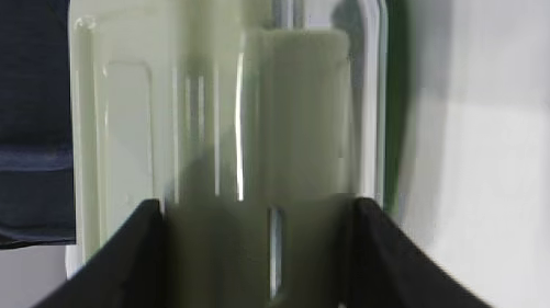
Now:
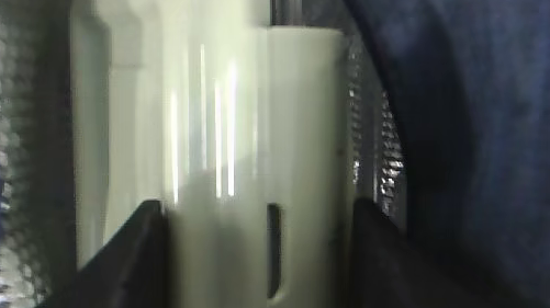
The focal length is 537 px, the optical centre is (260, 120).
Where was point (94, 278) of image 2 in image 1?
on the gripper
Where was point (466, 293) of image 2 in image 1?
on the gripper
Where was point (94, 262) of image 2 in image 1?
on the gripper
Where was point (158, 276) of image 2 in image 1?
on the gripper
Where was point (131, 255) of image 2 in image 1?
on the gripper
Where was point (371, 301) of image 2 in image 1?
on the gripper
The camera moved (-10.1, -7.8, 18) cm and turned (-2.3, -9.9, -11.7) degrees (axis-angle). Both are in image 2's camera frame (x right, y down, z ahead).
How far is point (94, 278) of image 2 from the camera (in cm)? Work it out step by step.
In image 1: it moves with the camera, so can't triangulate
Depth ≈ 8.4 cm
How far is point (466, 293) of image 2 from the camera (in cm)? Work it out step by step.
In image 1: it moves with the camera, so can't triangulate
Depth ≈ 8.1 cm
